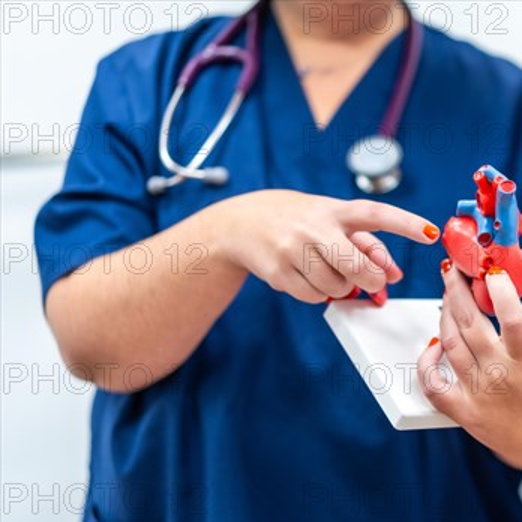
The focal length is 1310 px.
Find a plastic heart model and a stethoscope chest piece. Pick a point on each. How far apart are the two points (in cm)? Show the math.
Plastic heart model: at (489, 236), depth ~ 94.9 cm
Stethoscope chest piece: at (375, 164), depth ~ 111.2 cm
Difference in the image plane ~ 11.5 cm
Depth difference = 111.2 - 94.9 = 16.3 cm
Distance = sqrt(difference in the image plane**2 + depth difference**2) = sqrt(11.5**2 + 16.3**2) = 19.9 cm
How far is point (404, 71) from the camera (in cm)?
118.3
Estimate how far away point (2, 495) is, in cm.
128.2
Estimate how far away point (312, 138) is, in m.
1.144
